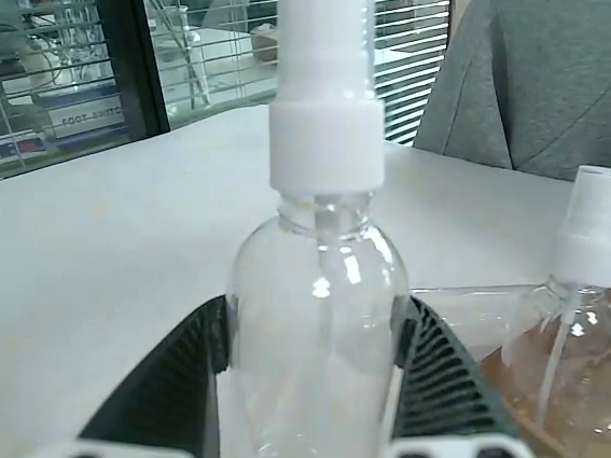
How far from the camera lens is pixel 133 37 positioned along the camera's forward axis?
736 mm

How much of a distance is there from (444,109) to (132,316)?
38.6 cm

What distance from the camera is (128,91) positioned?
780 millimetres

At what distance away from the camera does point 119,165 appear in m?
0.606

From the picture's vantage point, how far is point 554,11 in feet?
1.364

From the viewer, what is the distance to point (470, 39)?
18.93 inches

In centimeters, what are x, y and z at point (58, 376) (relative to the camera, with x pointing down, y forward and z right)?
(9.1, 30.3, -15.1)

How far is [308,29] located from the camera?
0.292 ft

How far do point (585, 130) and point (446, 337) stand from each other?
1.330 ft

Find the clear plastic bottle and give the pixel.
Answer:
(315, 258)

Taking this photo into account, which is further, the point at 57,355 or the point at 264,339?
the point at 57,355

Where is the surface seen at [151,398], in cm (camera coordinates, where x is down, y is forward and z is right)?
(3.0, 8.6, -2.7)

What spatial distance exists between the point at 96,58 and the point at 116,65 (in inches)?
1.16

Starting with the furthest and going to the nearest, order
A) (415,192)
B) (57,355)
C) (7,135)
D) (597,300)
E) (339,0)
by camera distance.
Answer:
1. (7,135)
2. (415,192)
3. (57,355)
4. (597,300)
5. (339,0)

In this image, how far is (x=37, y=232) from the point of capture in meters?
0.468

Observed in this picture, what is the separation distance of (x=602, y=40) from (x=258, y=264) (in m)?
0.409

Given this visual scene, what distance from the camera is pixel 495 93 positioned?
48.2 cm

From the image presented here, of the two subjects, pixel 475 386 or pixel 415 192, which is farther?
pixel 415 192
